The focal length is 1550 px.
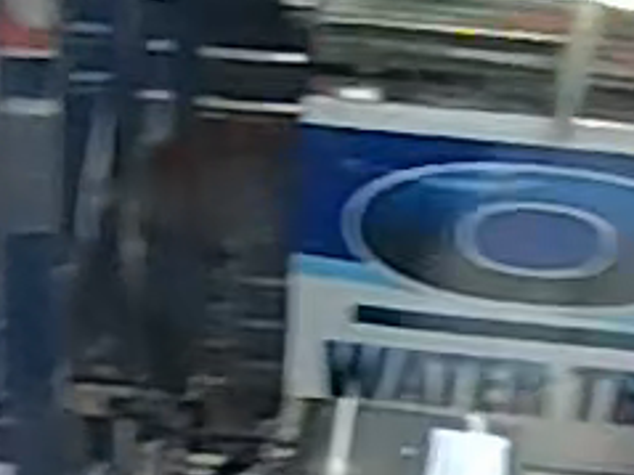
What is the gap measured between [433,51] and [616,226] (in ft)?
0.388

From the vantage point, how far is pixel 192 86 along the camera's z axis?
1.221 meters

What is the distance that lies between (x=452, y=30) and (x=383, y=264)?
4.74 inches

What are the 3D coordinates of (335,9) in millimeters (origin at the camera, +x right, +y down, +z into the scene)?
(7, -93, 641)

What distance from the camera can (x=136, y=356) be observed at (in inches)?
50.04

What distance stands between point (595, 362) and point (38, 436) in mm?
268

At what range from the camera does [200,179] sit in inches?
49.37

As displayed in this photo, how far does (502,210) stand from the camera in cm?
68.9

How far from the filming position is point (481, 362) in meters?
0.730

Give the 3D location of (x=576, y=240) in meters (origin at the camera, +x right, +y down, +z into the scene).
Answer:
(0.116, 0.001, 0.695)

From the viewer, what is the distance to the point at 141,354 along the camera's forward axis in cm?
127.1

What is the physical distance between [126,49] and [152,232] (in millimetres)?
157

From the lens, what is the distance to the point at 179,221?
49.54 inches

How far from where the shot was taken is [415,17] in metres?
0.640

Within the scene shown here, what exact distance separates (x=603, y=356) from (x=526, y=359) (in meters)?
0.035

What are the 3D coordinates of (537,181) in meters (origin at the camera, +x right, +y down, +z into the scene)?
(0.096, -0.024, 0.681)

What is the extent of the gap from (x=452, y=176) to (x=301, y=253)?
0.078m

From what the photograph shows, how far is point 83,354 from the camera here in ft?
4.117
